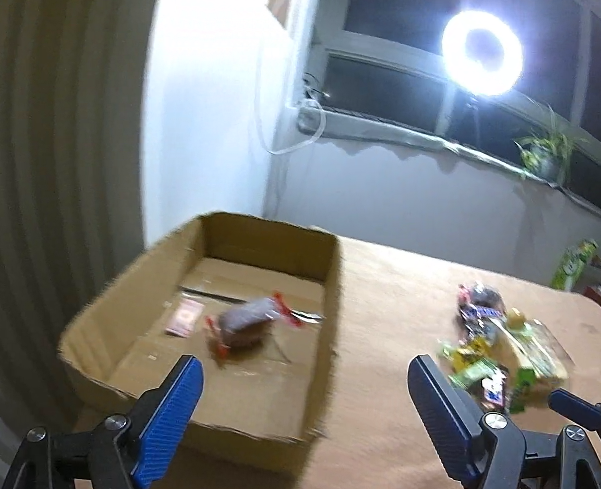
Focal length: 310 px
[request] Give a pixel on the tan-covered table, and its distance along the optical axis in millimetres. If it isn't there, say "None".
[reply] (x=387, y=468), 162 millimeters
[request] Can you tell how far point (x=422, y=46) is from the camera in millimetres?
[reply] 1254
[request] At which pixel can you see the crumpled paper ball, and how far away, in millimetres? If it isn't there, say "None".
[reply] None
